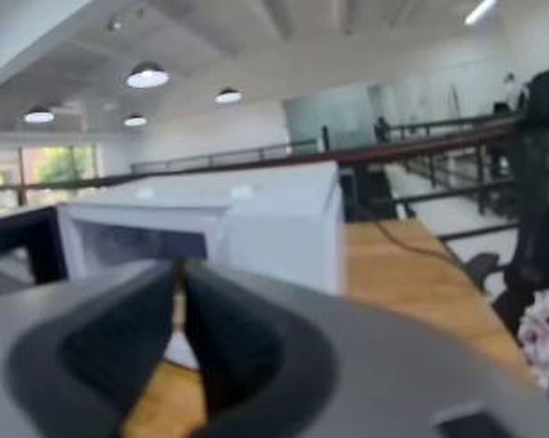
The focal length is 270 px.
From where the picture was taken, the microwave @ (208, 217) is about 293 millimeters away.
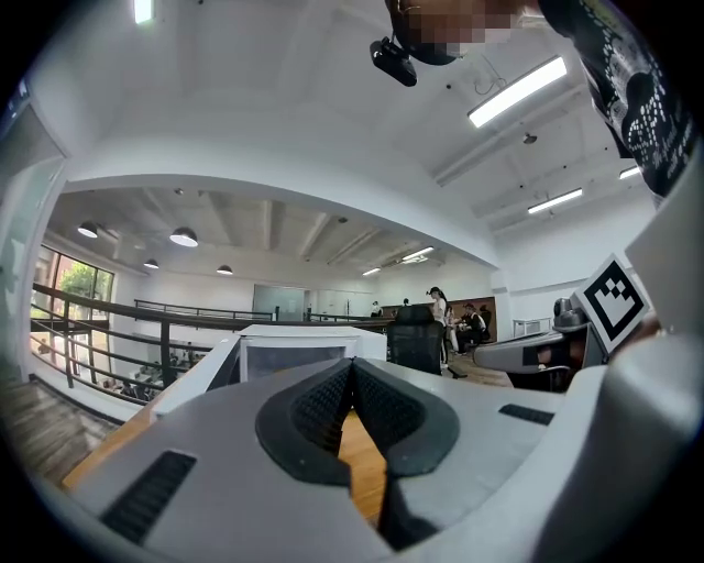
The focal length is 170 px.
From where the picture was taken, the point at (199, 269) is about 4157 millimeters away.
